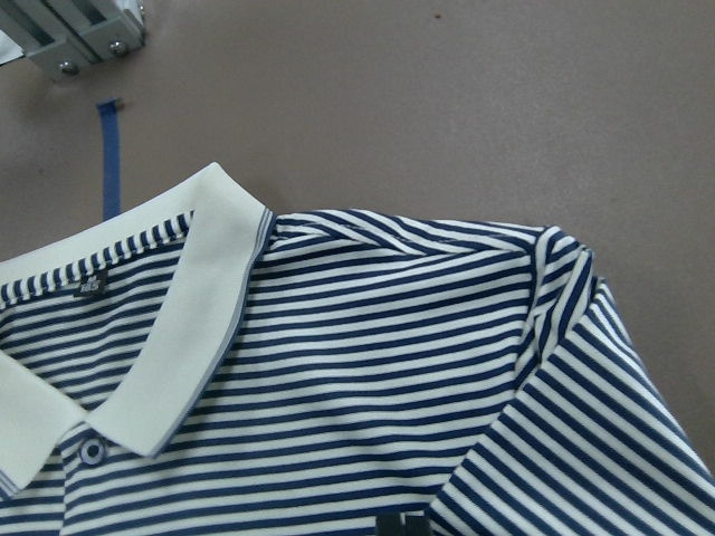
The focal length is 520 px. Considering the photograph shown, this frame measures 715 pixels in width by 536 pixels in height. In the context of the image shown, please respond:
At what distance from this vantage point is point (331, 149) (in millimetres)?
247

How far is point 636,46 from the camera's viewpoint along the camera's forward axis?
22.8 cm

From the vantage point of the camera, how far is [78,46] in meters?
0.285

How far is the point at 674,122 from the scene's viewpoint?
0.695 feet

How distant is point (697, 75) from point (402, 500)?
0.210 m

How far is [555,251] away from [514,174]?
4.5 cm

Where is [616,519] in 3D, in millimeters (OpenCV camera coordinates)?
(77, 76, 154)

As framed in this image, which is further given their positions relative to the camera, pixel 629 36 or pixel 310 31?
pixel 310 31

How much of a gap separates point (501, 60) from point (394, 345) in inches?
5.63

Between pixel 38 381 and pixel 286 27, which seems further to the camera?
pixel 286 27

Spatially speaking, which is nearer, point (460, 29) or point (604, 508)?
point (604, 508)

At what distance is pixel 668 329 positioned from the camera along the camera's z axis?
0.608 feet

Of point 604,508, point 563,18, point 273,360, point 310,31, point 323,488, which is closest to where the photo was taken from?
point 604,508

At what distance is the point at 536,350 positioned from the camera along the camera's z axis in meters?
0.183

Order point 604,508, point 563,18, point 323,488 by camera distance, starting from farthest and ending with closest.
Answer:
point 563,18 > point 323,488 > point 604,508

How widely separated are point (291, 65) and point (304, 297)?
130 millimetres

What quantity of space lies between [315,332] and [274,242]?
4.6 centimetres

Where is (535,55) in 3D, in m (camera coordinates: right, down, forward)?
(0.082, -0.097, 0.238)

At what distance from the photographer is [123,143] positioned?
278 mm

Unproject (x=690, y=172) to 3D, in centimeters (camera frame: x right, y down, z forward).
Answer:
(13.1, -3.7, 20.3)

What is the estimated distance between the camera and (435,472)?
0.182 metres

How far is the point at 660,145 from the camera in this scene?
0.210 meters

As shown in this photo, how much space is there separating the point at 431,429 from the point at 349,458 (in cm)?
3.3
